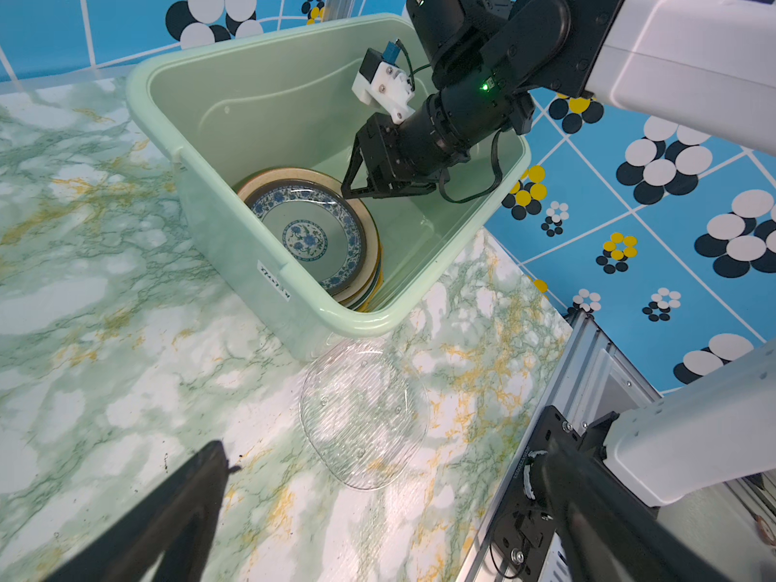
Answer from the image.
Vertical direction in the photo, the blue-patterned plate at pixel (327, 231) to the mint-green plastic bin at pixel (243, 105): up.
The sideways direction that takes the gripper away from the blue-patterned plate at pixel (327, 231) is right.
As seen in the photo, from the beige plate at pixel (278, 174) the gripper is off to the right.
